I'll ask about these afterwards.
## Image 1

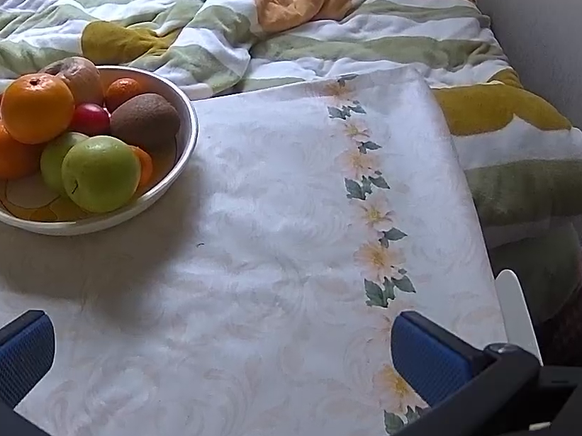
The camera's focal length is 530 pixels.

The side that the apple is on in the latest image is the left.
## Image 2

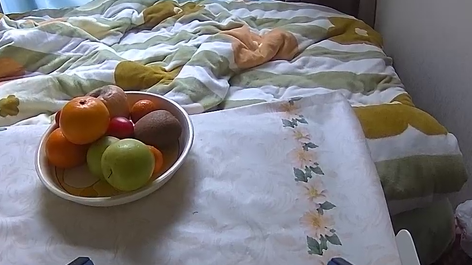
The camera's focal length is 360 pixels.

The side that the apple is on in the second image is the left.
